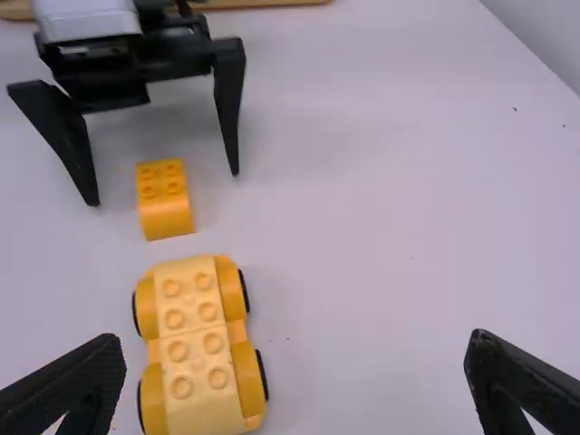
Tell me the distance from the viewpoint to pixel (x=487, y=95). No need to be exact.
36 centimeters
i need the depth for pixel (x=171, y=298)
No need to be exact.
18 centimeters
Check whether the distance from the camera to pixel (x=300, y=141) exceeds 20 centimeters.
Yes
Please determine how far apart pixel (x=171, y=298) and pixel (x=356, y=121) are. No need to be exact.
22 centimeters
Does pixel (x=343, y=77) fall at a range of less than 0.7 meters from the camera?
Yes
